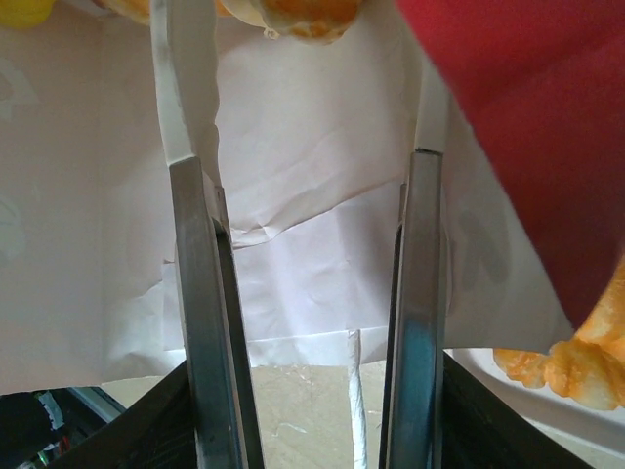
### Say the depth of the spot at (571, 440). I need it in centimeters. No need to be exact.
19 cm

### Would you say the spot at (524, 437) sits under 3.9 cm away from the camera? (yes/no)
no

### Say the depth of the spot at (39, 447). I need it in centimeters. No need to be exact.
35 cm

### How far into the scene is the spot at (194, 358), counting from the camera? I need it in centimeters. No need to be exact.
7 cm

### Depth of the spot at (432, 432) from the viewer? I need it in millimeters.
69 mm

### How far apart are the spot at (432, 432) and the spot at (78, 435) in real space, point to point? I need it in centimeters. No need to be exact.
41 cm

